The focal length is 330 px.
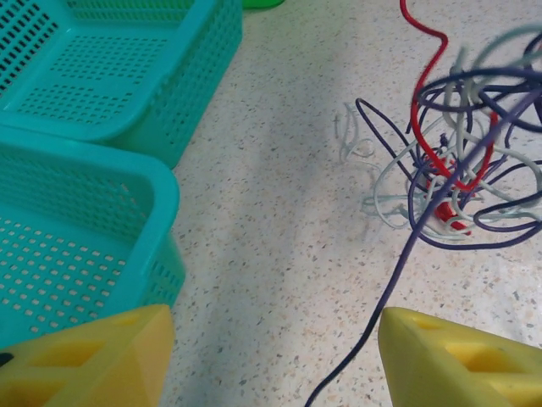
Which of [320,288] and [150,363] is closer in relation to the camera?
[150,363]

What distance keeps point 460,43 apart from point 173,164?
11.75 inches

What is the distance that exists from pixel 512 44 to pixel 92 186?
0.378 m

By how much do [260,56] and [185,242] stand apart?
22.5 centimetres

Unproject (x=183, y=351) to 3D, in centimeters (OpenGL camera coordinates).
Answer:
(-6.3, -10.6, -23.5)

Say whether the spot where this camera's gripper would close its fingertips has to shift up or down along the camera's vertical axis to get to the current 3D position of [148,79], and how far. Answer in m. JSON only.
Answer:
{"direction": "up", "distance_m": 0.117}

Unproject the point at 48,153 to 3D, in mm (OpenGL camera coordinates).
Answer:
(-142, 31, -209)

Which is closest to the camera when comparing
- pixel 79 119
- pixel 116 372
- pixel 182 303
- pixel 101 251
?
pixel 116 372

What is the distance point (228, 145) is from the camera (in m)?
0.316

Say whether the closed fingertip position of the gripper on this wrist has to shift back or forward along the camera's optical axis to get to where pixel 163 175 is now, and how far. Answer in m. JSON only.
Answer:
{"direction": "forward", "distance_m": 0.085}

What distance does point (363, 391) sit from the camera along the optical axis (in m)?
0.201

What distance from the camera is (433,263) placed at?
227 mm

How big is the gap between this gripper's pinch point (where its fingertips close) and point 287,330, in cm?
14.4

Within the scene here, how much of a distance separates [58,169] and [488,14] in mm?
409

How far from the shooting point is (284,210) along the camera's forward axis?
0.889 feet

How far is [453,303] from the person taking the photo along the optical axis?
212 millimetres

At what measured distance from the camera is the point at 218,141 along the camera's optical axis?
32.2 centimetres

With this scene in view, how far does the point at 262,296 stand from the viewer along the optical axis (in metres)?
0.241

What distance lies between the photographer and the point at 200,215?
0.286 metres

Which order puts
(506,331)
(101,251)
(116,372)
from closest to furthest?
1. (116,372)
2. (506,331)
3. (101,251)

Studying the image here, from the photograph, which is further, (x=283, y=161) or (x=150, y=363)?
(x=283, y=161)

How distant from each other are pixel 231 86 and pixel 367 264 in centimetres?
23.5

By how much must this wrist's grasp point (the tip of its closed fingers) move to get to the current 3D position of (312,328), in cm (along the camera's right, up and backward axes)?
(2.7, -5.1, -13.1)

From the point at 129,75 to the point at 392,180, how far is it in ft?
1.080

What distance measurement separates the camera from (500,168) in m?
0.248

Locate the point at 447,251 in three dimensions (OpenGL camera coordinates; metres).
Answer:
(0.123, -0.034, -0.229)
